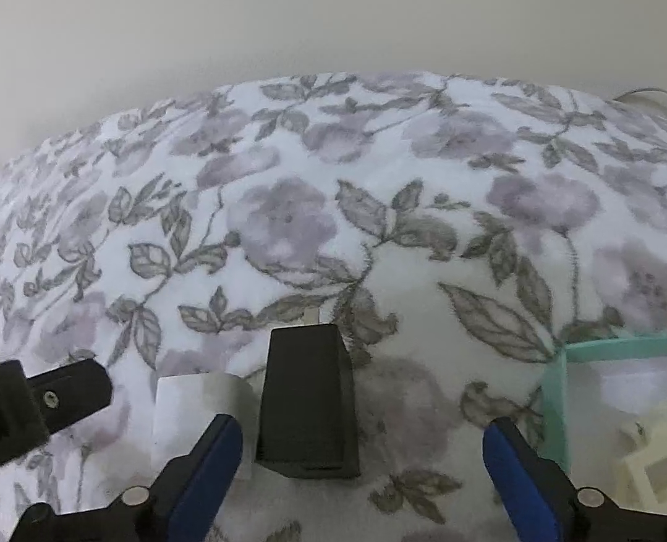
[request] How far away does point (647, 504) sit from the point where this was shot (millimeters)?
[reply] 74
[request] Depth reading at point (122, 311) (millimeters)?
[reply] 206
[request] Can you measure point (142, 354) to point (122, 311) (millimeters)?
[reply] 39
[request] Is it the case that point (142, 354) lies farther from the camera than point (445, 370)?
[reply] Yes.
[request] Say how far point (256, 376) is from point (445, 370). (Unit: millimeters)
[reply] 83
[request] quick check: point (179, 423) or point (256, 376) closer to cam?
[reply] point (179, 423)
